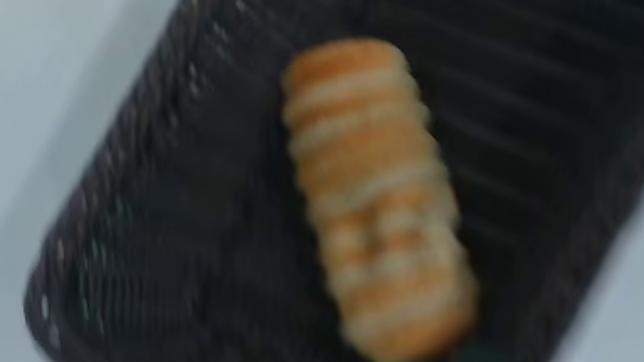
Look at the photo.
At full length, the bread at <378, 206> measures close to 15.2 centimetres.
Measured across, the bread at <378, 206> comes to 6.8 centimetres.
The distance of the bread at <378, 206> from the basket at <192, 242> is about 9.7 centimetres.
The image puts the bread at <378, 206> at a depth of 45.1 centimetres.
